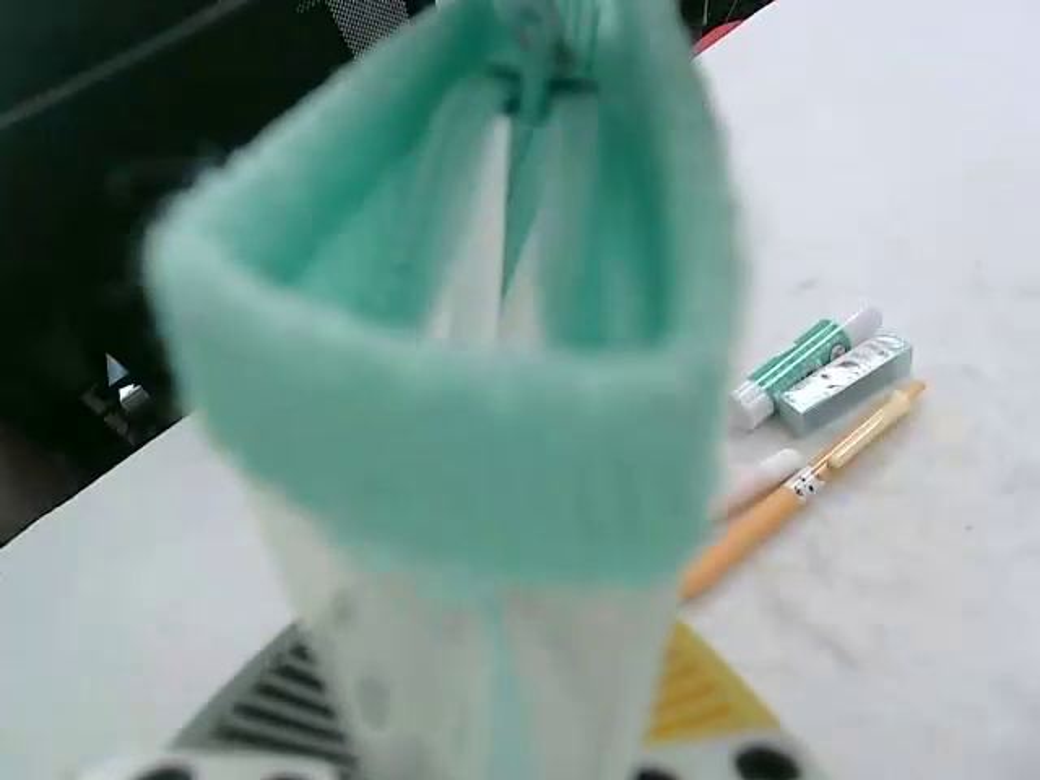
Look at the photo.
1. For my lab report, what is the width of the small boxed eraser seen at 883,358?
0.8 in.
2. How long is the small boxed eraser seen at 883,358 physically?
2.5 in.
